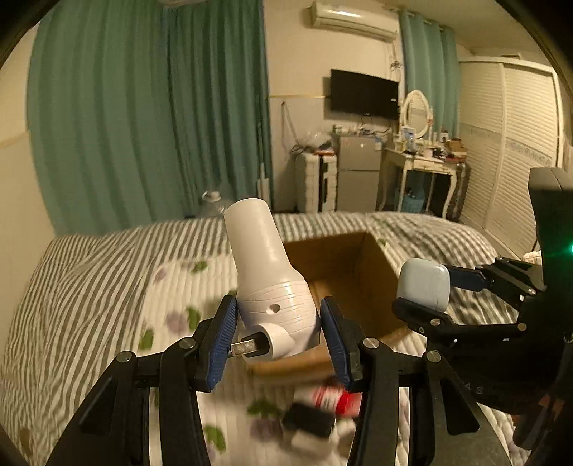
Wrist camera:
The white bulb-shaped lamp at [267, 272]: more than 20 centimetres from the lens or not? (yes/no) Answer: No
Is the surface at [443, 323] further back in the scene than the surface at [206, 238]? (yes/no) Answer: No
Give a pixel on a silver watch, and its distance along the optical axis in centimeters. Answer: There isn't a silver watch in this view.
